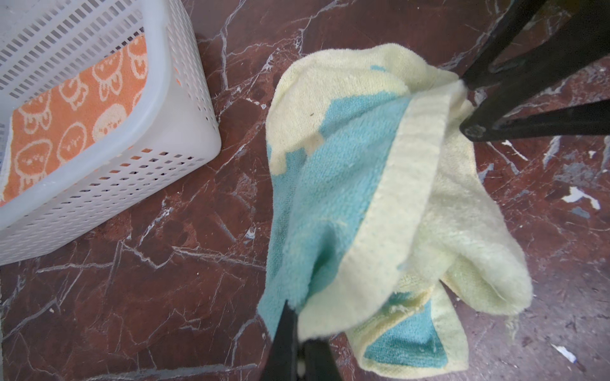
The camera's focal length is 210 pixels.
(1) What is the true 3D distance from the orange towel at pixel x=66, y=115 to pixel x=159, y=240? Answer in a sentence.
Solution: The actual distance between the orange towel at pixel x=66, y=115 and pixel x=159, y=240 is close to 7.5 in.
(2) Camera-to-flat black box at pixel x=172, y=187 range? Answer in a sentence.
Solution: I can't tell, because I don't see any flat black box.
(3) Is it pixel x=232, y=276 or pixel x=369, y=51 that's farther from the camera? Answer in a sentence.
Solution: Of pixel x=232, y=276 and pixel x=369, y=51, the one farther from the camera is pixel x=232, y=276.
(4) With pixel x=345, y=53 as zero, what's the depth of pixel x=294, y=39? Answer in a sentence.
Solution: Measured from the camera, pixel x=294, y=39 sits behind pixel x=345, y=53 by 2.7 in.
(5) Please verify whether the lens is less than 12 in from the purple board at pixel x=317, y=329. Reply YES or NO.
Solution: I can't tell, because I don't see any purple board.
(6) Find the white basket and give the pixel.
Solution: x=148, y=171
